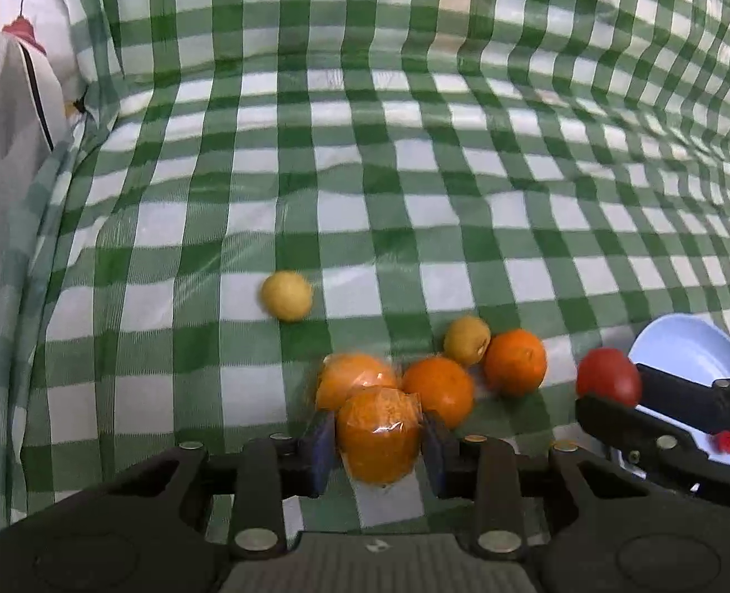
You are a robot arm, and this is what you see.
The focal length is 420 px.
[request] Please report how much more distance separates the camera from the spot at pixel (688, 242) than from the blue plate @ (687, 346).
[reply] 0.072 m
[request] Which of the two, the spot at pixel (340, 110) or the spot at pixel (639, 562), is further from the camera?
[reply] the spot at pixel (340, 110)
[request] Please report the distance between the lens and the spot at pixel (331, 302).
[reply] 0.237 m
